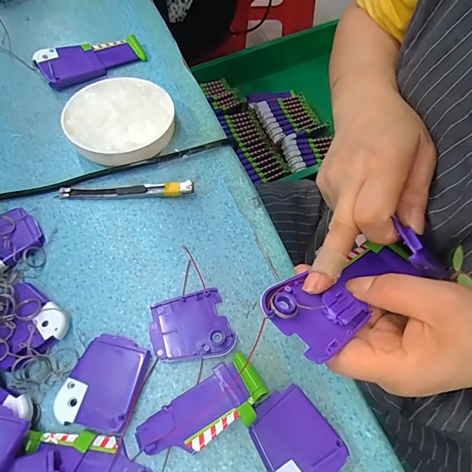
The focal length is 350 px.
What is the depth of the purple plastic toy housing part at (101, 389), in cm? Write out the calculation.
Edges: (124, 336), (86, 428)
True span: about 7.2 cm
Apparent span = sqrt((124 - 86)^2 + (428 - 336)^2) = 100 px
Depth = focal length * true span / apparent span = 350 * 7.2 / 100 = 25.2 cm
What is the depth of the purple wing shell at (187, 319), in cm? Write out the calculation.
Edges: (150, 341), (227, 319)
True span: about 6.3 cm
Apparent span = sqrt((227 - 150)^2 + (341 - 319)^2) = 80 px
Depth = focal length * true span / apparent span = 350 * 6.3 / 80 = 27.6 cm
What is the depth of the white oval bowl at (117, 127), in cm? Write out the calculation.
Edges: (60, 121), (174, 121)
True span: about 11.7 cm
Apparent span = 174 - 60 = 114 px
Depth = focal length * true span / apparent span = 350 * 11.7 / 114 = 35.9 cm
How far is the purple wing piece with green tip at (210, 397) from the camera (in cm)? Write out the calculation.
Edges: (143, 452), (255, 367)
True span: about 9.7 cm
Apparent span = sqrt((255 - 143)^2 + (452 - 367)^2) = 141 px
Depth = focal length * true span / apparent span = 350 * 9.7 / 141 = 24.1 cm
